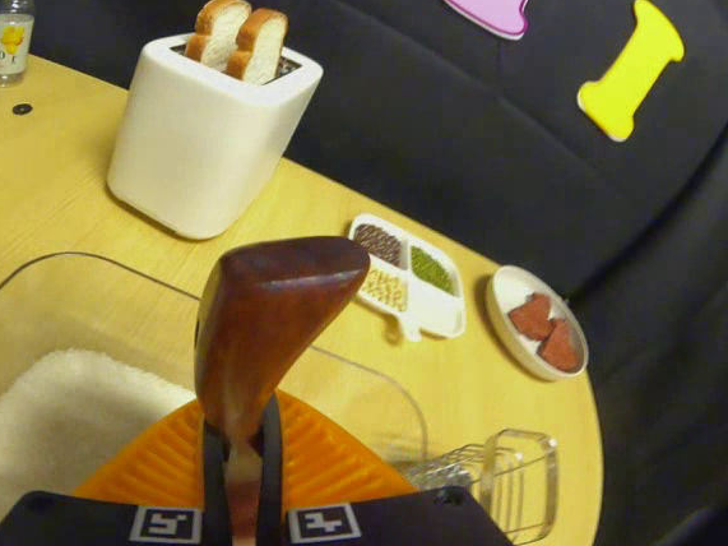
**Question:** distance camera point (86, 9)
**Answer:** 389 mm

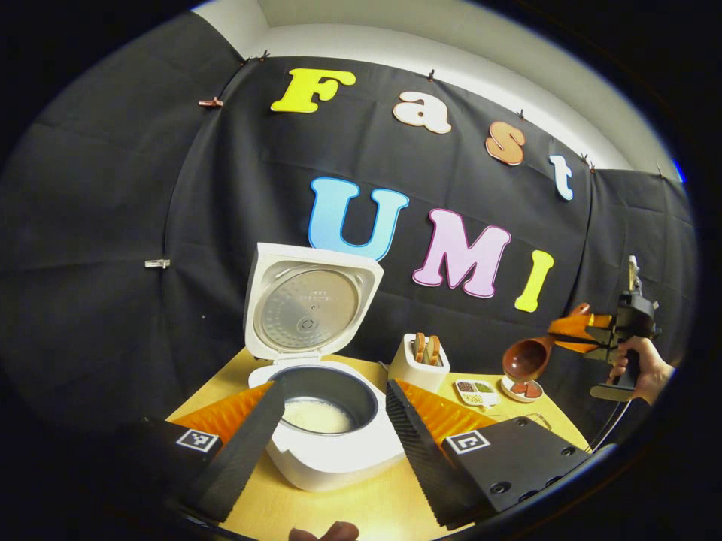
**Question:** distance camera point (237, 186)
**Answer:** 701 mm

